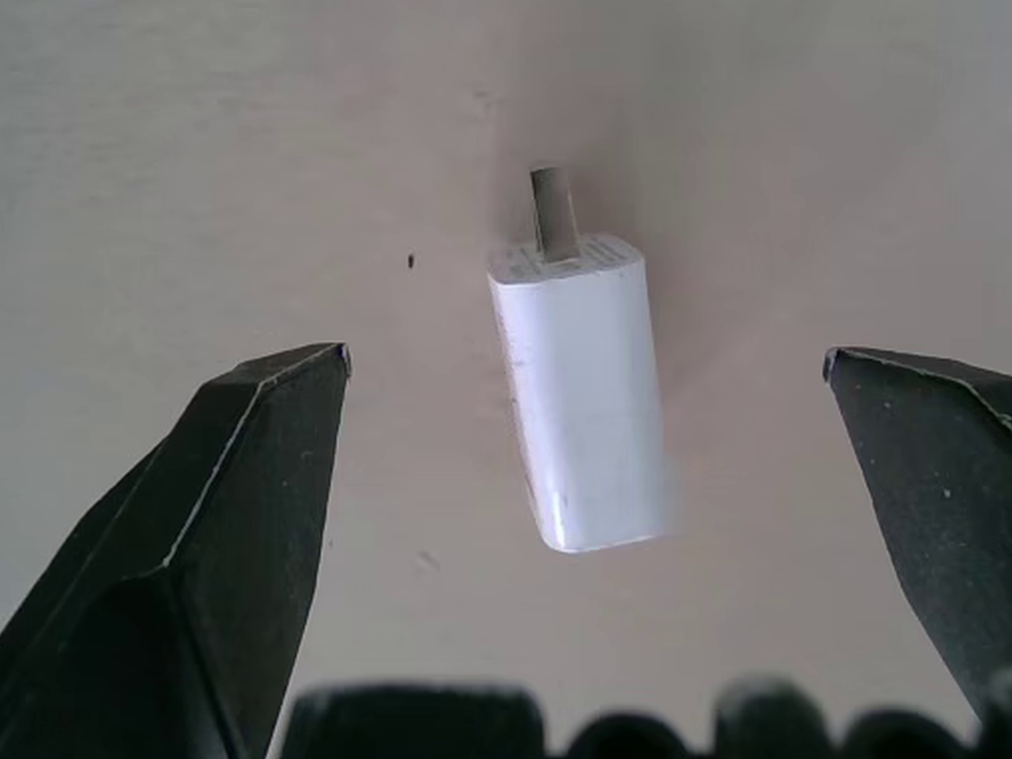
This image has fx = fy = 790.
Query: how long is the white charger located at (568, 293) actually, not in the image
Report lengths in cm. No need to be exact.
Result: 6 cm.
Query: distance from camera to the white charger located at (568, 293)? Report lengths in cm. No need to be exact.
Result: 12 cm.
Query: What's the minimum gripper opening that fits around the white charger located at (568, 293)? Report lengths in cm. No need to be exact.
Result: 2 cm.
